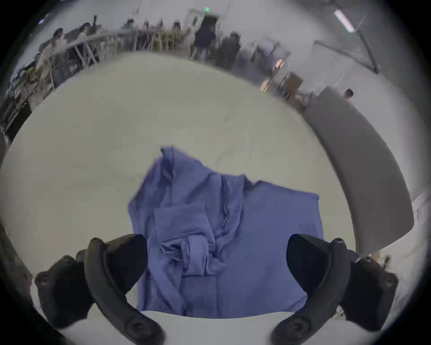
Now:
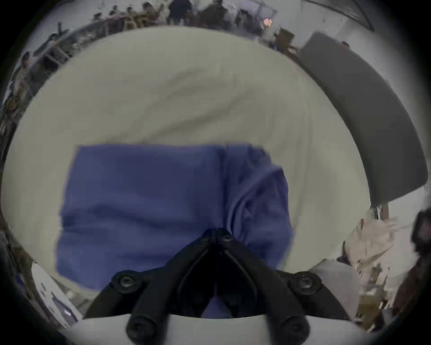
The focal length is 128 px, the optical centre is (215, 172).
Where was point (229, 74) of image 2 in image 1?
[252, 165]
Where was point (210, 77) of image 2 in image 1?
[238, 169]
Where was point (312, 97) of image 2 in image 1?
[312, 174]
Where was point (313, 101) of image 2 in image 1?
[312, 178]
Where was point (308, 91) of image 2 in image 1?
[309, 167]
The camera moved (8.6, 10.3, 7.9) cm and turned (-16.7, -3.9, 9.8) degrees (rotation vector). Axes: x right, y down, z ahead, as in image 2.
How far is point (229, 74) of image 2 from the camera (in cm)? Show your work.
Same point in image 1: (252, 165)
Lens distortion: too large to triangulate
Depth ≈ 26.7 cm
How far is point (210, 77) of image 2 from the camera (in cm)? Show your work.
Same point in image 1: (238, 169)
Lens distortion: too large to triangulate
Depth ≈ 24.3 cm
